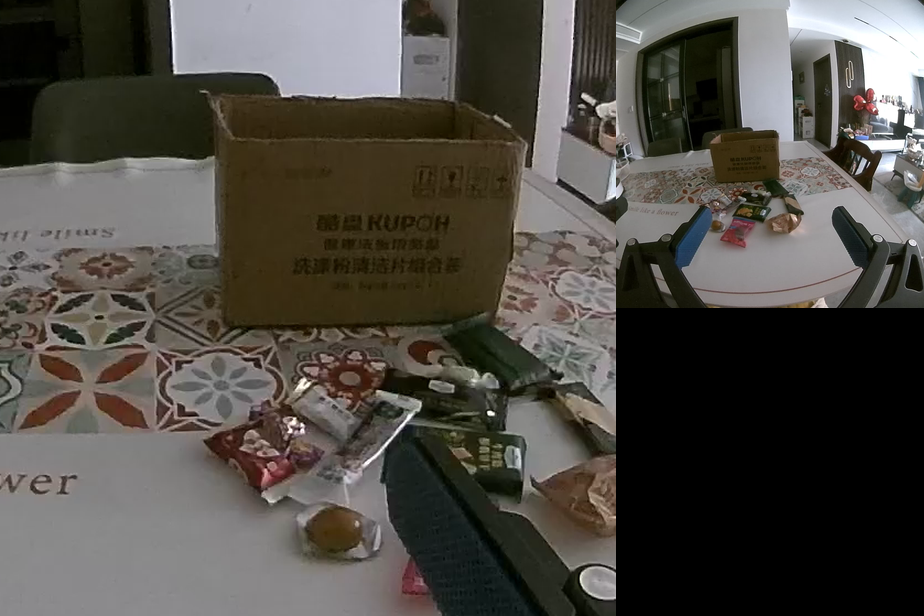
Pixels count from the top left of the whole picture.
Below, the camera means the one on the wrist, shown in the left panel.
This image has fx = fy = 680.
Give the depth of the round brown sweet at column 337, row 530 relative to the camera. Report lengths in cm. 33.9 cm
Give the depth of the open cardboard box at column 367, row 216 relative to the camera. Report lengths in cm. 48.9 cm
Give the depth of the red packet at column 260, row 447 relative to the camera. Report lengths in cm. 37.9 cm
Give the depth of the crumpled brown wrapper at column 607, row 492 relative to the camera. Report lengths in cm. 34.4 cm
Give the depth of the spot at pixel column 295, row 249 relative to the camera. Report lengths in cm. 49.4 cm
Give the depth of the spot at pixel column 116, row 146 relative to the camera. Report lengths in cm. 90.6 cm
